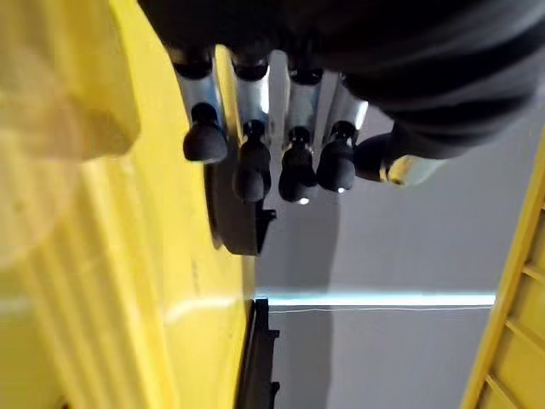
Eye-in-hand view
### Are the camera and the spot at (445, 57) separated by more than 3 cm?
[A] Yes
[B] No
A

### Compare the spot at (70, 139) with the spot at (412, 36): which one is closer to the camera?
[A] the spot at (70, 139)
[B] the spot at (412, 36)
B

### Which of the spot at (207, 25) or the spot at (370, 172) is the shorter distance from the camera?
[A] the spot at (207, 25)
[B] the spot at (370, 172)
A

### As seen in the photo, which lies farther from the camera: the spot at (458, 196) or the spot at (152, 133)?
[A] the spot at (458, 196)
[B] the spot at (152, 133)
A

